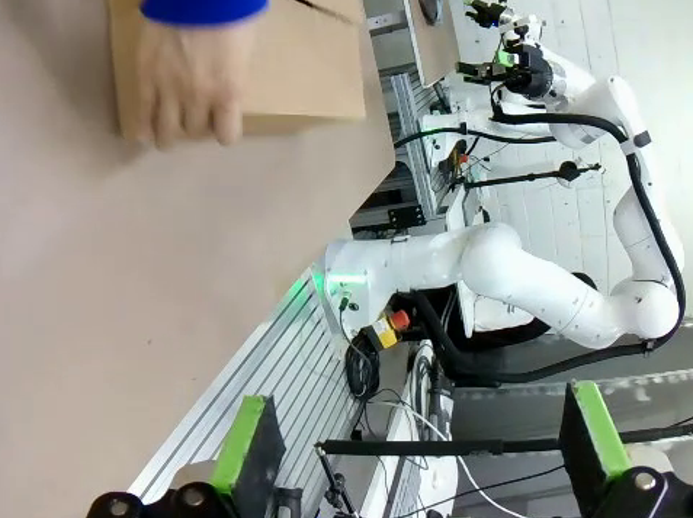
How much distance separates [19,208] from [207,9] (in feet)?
0.609

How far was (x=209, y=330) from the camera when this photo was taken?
20.00 inches

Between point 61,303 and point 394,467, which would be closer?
point 61,303

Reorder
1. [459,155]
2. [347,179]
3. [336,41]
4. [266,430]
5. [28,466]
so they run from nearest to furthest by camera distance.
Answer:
1. [266,430]
2. [28,466]
3. [336,41]
4. [347,179]
5. [459,155]

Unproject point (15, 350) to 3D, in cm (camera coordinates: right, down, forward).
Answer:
(-22.2, 6.2, 30.2)

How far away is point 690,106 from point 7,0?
348.1 centimetres

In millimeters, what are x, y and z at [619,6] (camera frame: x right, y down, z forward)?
(1643, -1535, 2639)

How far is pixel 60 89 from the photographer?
346mm

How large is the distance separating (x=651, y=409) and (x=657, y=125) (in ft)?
5.956

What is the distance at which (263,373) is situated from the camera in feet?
2.731

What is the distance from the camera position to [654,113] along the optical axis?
2.809 meters

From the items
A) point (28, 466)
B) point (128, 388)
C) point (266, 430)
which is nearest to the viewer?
point (266, 430)

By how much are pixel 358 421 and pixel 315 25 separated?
84.7 cm

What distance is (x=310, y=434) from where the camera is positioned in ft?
3.094

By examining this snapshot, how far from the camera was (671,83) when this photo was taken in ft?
8.851

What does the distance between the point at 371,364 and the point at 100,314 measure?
0.888 meters

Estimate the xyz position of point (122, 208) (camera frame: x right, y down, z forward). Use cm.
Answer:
(-18.6, -4.1, 41.0)

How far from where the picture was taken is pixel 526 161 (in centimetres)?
285.2

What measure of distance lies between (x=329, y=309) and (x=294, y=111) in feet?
1.946

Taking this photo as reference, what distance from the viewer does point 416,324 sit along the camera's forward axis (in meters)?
1.349

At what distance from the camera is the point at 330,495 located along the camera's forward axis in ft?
2.836

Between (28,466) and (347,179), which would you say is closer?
(28,466)

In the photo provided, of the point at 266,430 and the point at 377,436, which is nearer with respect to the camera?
the point at 266,430
